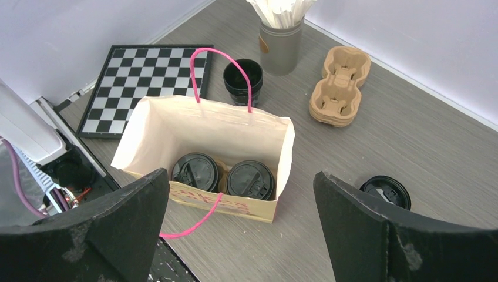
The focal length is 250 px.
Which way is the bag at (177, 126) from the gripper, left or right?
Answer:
left
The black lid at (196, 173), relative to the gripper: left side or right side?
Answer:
left
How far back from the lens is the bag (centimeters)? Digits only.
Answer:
41.8
